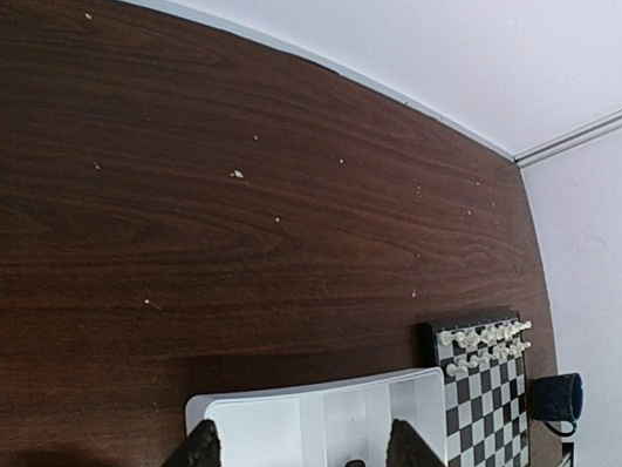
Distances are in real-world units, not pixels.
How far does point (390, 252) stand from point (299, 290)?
0.143 metres

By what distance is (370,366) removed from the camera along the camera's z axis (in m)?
0.387

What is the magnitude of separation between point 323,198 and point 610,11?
51.3cm

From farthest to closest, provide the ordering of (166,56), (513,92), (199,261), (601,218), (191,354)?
(601,218) > (513,92) > (166,56) > (199,261) > (191,354)

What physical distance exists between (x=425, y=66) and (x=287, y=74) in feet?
0.767

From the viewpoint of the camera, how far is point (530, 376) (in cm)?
62.6

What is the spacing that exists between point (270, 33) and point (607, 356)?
2.975 feet

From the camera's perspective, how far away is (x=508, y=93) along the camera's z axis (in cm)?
61.5

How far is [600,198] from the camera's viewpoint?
0.734m

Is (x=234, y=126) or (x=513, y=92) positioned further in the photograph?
(x=513, y=92)

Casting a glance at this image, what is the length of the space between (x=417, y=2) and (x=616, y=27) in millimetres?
350

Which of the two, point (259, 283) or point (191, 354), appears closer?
point (191, 354)

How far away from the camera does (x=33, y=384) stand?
0.663 ft

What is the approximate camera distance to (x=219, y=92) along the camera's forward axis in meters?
0.363

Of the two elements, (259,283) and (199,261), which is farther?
(259,283)

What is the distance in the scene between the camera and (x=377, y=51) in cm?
49.6

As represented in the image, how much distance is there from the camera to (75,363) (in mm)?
225

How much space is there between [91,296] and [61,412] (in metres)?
0.085

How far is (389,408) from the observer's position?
0.382 m

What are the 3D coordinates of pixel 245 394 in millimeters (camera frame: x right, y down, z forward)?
(-49, 121, 278)

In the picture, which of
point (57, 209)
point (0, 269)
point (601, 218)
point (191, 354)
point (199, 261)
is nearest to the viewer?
point (0, 269)

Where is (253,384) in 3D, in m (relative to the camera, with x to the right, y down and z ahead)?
(-0.046, 0.123, 0.304)

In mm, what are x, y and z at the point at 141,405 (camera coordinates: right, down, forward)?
(-120, 122, 244)
